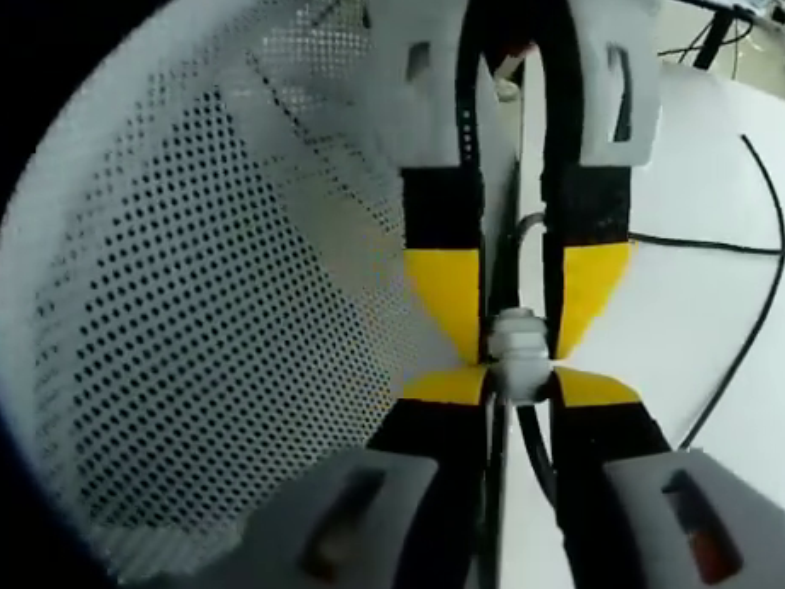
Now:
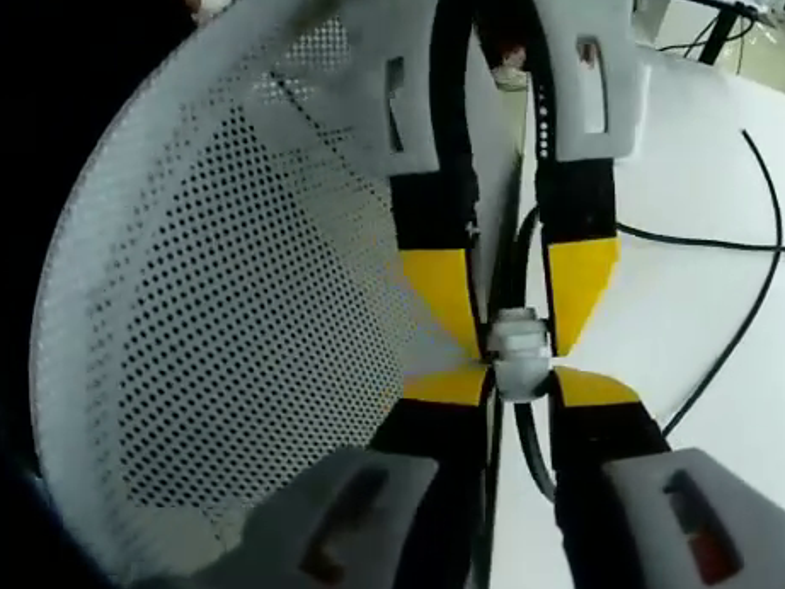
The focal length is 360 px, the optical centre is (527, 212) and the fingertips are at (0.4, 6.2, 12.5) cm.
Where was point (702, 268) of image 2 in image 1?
[705, 270]
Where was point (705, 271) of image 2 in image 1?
[709, 273]
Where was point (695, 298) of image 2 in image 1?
[702, 303]
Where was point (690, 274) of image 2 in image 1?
[693, 277]
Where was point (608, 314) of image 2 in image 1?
[612, 315]
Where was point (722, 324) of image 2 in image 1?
[731, 329]
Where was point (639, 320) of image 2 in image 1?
[646, 327]
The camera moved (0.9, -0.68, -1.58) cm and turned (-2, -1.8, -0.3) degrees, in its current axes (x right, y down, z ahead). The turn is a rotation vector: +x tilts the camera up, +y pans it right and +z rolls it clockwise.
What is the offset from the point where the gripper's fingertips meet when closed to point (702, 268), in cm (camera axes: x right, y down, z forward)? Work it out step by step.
In image 1: (705, 270)
Lens distortion: too large to triangulate
Estimated depth ≈ 31.3 cm
Right of the camera ≈ 16.7 cm
Down from the camera ≈ 5.3 cm
From the fingertips = (right, down, depth) - fingertips = (16.7, 5.3, 31.3) - (0.4, 6.2, 12.5) = (16.3, -0.9, 18.8) cm
Would closing now pinch that exact spot? no
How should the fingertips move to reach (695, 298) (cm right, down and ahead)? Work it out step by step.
In image 1: (702, 303)
Lens distortion: too large to triangulate
Estimated depth ≈ 29.6 cm
Right of the camera ≈ 15.3 cm
Down from the camera ≈ 7.9 cm
From the fingertips = (right, down, depth) - fingertips = (15.3, 7.9, 29.6) - (0.4, 6.2, 12.5) = (14.9, 1.7, 17.1) cm
Would closing now pinch that exact spot? no
